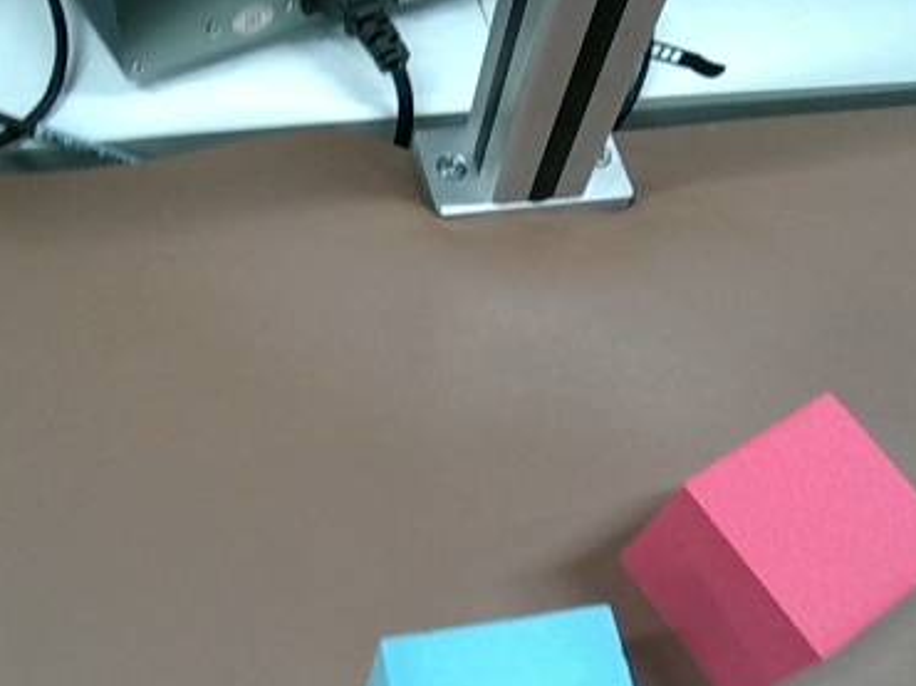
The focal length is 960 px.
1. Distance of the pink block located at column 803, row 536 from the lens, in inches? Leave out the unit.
10.4
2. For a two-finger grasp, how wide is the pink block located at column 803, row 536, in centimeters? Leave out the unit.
8.2
